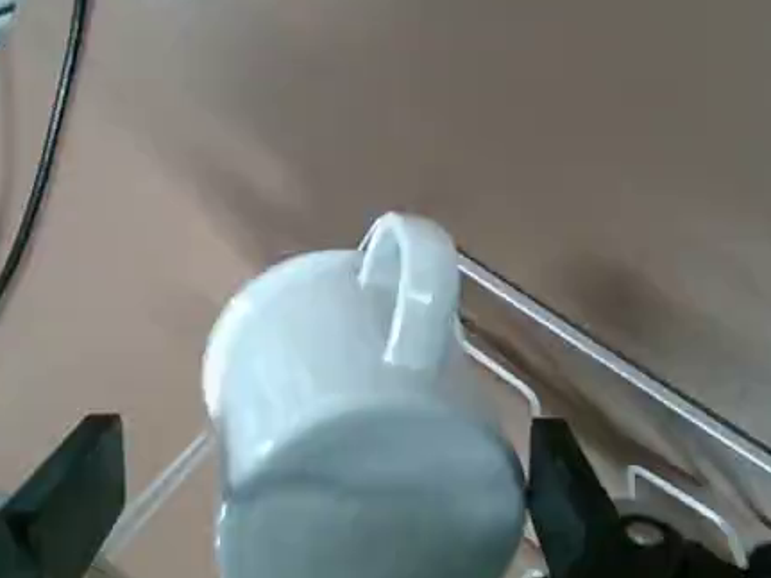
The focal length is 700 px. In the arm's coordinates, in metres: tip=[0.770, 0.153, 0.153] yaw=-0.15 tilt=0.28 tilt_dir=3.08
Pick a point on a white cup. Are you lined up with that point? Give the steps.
White cup: at (372, 507)
Going straight down, the gripper lands at: (329, 428)
Offset right in the image: about 0.017 m
Offset up in the image: about -0.003 m
Image right, in the arm's axes = (cos(yaw), sin(yaw)) = (cos(-0.15), sin(-0.15)) = (0.989, -0.149)
Image up, in the arm's axes = (-sin(yaw), cos(yaw)) = (0.149, 0.989)
Move = offset right * image right + offset up * image up = 0.017 * (0.989, -0.149) + (-0.003) * (0.149, 0.989) = (0.016, -0.005) m
New position = tip + move = (0.770, 0.153) + (0.016, -0.005) = (0.786, 0.148) m
Distance to move = sqrt(0.016^2 + (-0.005)^2) = 0.017 m
Lined up (within 0.02 m)? 0.017 < 0.02, so yes
